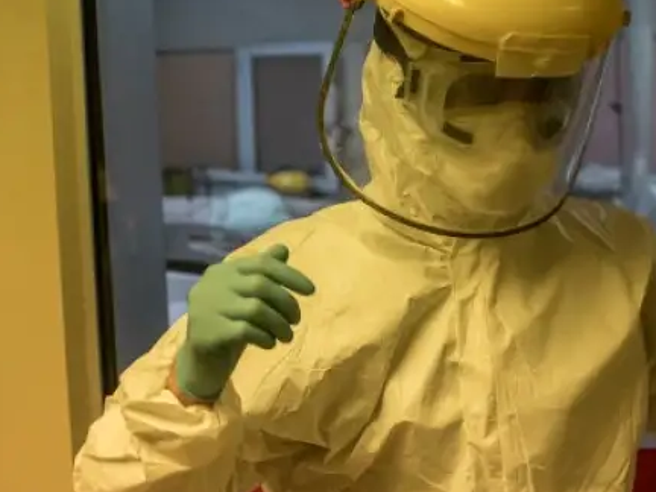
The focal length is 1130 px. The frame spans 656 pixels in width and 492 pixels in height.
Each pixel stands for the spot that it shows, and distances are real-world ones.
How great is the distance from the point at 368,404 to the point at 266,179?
653mm

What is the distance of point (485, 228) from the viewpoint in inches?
45.9

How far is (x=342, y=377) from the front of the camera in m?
1.15

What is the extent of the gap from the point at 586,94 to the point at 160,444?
1.83 feet

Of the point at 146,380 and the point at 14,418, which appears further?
the point at 14,418

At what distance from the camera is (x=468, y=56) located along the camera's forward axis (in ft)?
3.47

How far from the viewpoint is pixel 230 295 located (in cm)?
104

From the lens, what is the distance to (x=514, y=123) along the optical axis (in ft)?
3.62

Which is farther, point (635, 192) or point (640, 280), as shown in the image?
point (635, 192)

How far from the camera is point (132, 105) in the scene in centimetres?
169

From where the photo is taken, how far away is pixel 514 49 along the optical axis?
102 centimetres

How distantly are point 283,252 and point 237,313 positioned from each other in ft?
0.26

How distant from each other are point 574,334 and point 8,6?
3.05 ft

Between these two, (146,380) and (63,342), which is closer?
(146,380)

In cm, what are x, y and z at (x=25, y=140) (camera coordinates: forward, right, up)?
(164, -41, 15)

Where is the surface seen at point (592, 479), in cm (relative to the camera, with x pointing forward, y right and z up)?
(117, 28, -25)

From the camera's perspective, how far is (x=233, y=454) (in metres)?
1.11

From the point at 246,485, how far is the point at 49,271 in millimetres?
565

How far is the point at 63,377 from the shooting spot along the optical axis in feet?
5.46

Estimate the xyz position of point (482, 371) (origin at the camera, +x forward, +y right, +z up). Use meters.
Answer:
(1.15, 0.16, -0.13)

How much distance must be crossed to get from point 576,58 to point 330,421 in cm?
44
